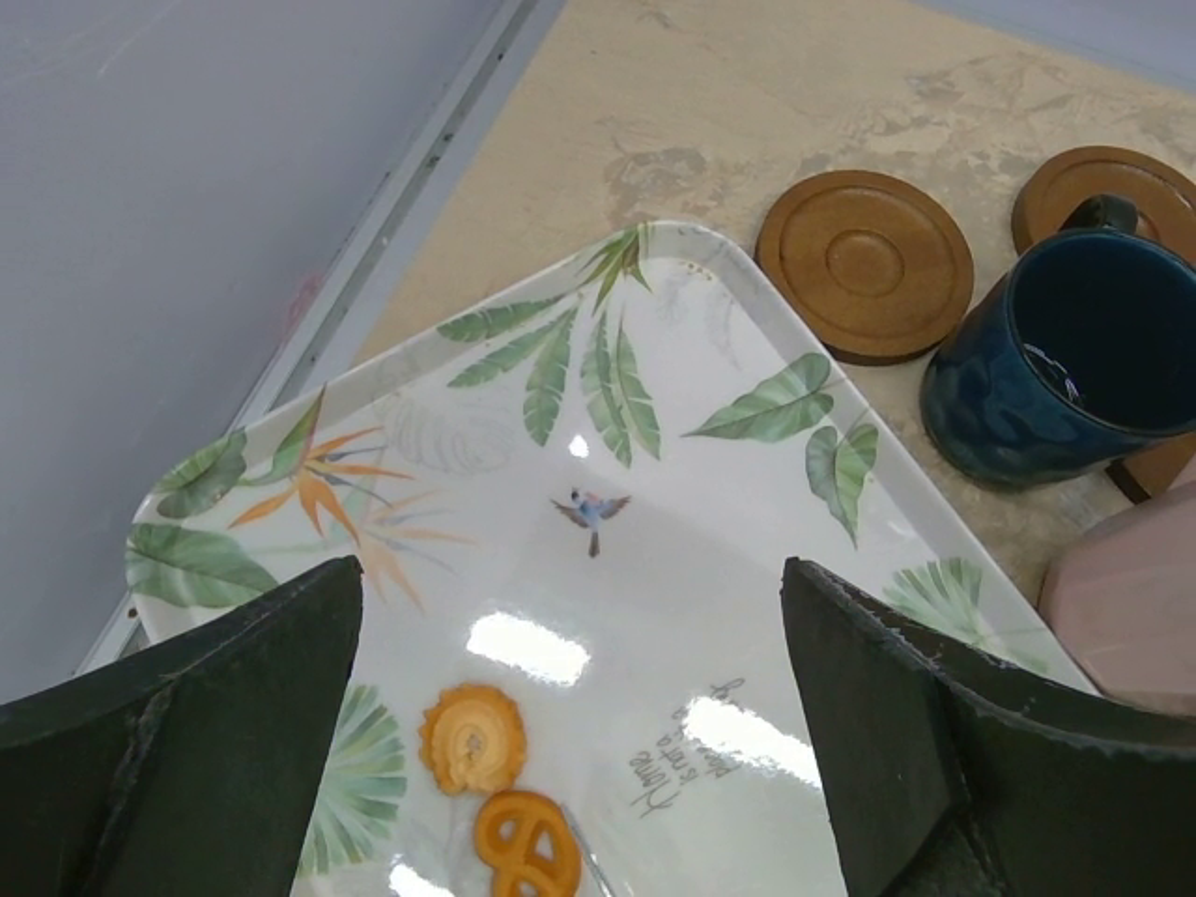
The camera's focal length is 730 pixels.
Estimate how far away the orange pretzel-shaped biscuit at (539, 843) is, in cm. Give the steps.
Physical size ≈ 3.8 cm
Opposite edges: (475, 843), (576, 843)
Size in the image = 576 - 475 = 101 px
Distance = focal length * physical size / size in the image = 730 * 3.8 / 101 = 27.5 cm
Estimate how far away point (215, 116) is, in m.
0.294
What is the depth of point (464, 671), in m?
0.294
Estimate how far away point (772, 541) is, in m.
0.317
